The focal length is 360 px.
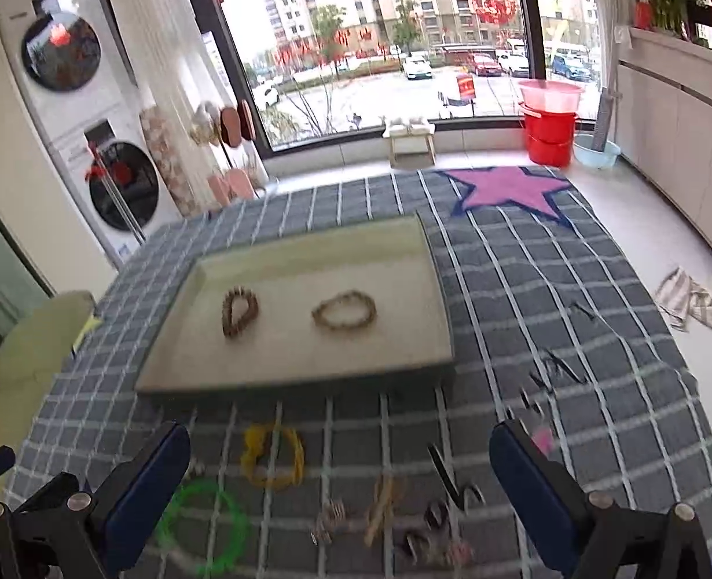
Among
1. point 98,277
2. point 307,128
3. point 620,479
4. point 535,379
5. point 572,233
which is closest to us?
point 620,479

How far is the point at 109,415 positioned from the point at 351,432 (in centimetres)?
27.3

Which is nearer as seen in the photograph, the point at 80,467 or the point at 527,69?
the point at 80,467

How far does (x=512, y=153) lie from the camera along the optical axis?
1865 millimetres

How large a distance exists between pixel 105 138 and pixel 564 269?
74.78 inches

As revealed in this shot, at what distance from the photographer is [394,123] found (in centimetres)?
183.4

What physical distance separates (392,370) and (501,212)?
28.7cm

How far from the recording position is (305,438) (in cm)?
25.1

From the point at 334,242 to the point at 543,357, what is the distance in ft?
0.847

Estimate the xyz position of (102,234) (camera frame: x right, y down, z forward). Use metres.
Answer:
(-1.163, -0.287, 1.332)

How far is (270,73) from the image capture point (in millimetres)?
1816

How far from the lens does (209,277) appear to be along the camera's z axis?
0.442 m

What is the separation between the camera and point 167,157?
1740mm

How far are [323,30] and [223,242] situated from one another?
5.864 ft

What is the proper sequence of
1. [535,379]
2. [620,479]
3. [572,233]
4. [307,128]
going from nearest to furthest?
[620,479] < [535,379] < [572,233] < [307,128]

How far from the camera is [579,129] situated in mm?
1675

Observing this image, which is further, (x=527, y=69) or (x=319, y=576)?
(x=527, y=69)

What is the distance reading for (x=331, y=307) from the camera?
0.347 m

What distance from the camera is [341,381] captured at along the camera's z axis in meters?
0.252

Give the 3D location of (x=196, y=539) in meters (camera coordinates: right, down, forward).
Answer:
(-0.117, 0.183, 0.196)

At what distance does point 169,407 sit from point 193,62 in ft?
6.883

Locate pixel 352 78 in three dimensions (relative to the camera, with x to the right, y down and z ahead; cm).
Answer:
(-0.7, -123.9, 182.3)

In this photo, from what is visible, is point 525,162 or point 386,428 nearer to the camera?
point 386,428
